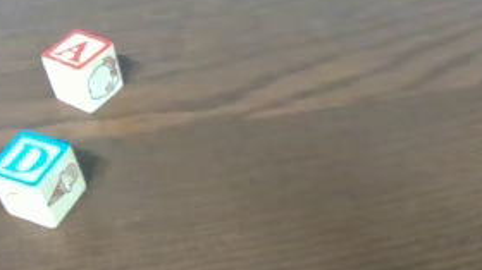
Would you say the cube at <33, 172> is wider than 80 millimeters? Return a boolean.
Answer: false
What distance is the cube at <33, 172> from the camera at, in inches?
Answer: 10.0 inches
